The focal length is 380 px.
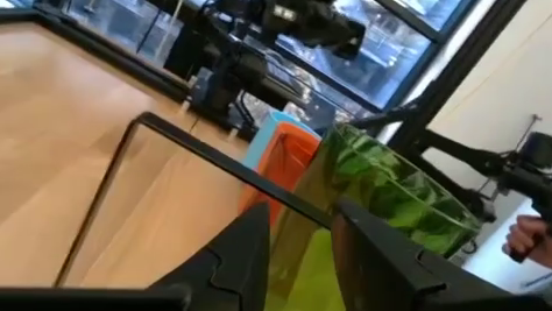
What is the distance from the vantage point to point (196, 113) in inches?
28.86

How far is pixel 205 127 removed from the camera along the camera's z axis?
69.2cm

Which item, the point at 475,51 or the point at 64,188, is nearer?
the point at 64,188

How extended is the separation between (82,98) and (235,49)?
30.5 cm

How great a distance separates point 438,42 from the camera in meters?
2.27

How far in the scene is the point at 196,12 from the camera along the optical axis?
1.05 m

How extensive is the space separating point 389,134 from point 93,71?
58.0 centimetres

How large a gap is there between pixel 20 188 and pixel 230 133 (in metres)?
0.46

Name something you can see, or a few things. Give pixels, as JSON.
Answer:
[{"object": "green tumbler", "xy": [395, 193]}]

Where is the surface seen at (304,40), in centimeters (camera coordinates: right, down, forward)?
(4.3, -17.7, 57.7)

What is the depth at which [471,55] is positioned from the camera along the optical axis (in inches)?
28.02

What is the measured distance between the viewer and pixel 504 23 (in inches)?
26.83

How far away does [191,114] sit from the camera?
71.3cm

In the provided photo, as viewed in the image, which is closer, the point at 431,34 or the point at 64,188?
the point at 64,188

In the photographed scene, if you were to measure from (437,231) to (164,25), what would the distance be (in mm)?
1105

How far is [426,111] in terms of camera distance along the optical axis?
2.487 ft

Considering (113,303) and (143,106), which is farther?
(143,106)

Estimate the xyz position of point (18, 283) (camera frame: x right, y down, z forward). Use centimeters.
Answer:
(-16.9, 8.4, 23.9)
